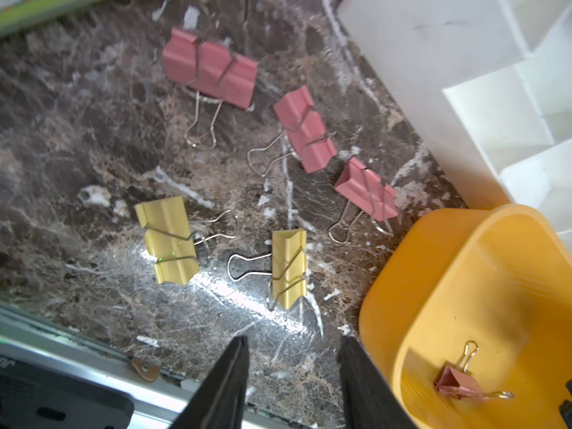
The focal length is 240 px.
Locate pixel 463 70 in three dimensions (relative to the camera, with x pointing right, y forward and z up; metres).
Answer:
(0.101, 0.133, 0.077)

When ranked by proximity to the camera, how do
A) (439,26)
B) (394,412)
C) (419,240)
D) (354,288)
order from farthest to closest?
(354,288) > (419,240) > (439,26) > (394,412)

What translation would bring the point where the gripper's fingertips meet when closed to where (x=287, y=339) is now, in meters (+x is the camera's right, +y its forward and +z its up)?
(-0.001, 0.106, -0.048)

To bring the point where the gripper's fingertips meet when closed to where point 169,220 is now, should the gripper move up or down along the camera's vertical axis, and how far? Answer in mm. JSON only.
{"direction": "up", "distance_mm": 47}

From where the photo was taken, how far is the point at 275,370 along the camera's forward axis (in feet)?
0.664

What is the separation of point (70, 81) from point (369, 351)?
0.848 feet

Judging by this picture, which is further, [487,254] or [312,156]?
[487,254]

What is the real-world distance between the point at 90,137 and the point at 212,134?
69 mm

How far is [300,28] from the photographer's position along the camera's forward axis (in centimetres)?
16.6

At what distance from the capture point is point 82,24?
137 mm

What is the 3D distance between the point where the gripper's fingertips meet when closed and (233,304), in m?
0.100

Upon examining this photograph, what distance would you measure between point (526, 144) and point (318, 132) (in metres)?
0.153

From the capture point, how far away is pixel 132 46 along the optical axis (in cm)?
14.5

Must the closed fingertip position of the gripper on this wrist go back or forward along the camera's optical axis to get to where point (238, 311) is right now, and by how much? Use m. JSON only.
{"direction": "forward", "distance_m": 0.091}

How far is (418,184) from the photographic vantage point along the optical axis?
209 mm

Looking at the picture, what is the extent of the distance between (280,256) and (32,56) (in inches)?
6.91

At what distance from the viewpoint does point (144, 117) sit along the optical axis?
15.2 cm

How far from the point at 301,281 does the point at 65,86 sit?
18.6cm

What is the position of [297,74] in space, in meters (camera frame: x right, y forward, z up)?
(0.008, 0.170, 0.093)

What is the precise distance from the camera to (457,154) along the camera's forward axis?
0.612 feet

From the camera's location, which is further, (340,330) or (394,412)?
(340,330)

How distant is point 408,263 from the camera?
181 mm

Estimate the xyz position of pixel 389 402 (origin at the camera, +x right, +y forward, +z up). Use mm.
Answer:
(28, 63, -47)

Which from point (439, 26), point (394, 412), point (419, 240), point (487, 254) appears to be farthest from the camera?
point (487, 254)

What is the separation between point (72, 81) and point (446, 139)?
251 millimetres

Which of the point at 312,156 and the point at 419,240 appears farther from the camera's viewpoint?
the point at 419,240

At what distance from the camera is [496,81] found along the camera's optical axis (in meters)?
0.153
